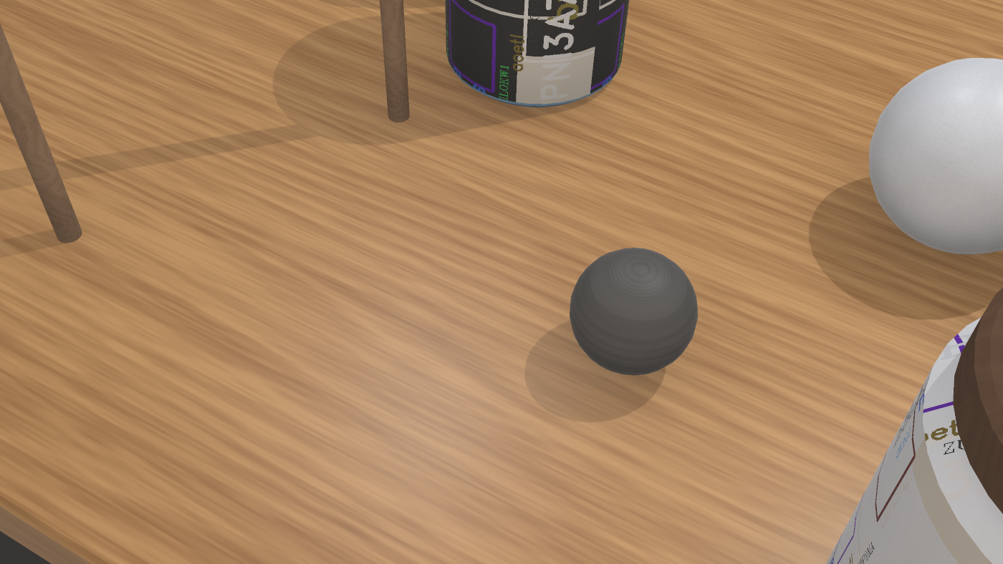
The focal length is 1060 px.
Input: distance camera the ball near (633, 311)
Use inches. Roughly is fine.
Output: 12
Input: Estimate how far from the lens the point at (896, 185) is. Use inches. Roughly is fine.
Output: 14
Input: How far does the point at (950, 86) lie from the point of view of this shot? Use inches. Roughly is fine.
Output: 13
